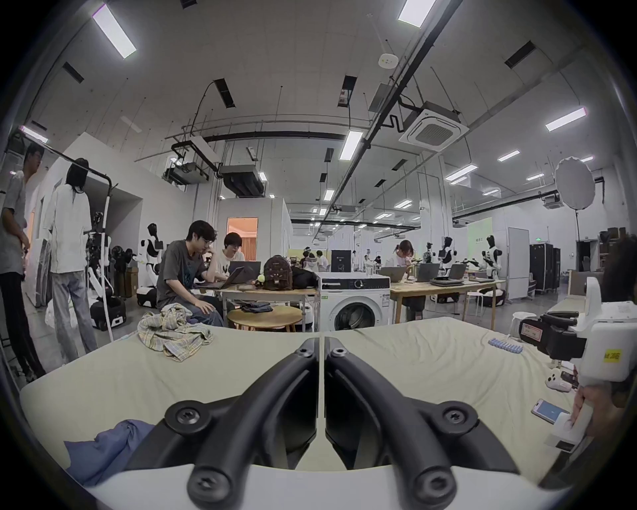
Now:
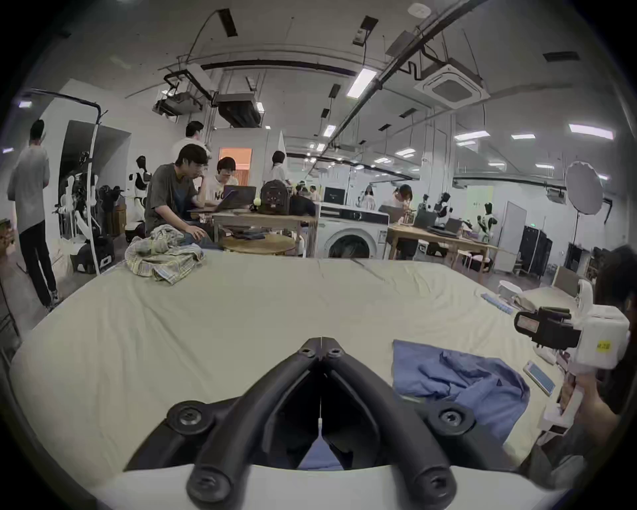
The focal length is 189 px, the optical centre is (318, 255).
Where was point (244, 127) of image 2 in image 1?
[248, 197]
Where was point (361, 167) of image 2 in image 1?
[364, 225]
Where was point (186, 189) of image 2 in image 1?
[197, 266]
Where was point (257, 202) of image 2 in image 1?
[261, 279]
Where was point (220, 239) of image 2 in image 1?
[229, 312]
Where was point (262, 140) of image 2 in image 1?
[267, 208]
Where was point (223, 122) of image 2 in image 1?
[229, 192]
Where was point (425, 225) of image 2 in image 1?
[429, 278]
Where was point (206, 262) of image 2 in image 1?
[213, 340]
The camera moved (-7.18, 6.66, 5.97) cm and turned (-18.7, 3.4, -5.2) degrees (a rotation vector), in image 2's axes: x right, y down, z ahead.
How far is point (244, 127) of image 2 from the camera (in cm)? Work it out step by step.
In image 1: (248, 197)
Lens distortion: too large to triangulate
Depth ≈ 493.2 cm
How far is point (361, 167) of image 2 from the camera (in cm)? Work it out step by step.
In image 1: (364, 225)
Lens distortion: too large to triangulate
Depth ≈ 792.4 cm
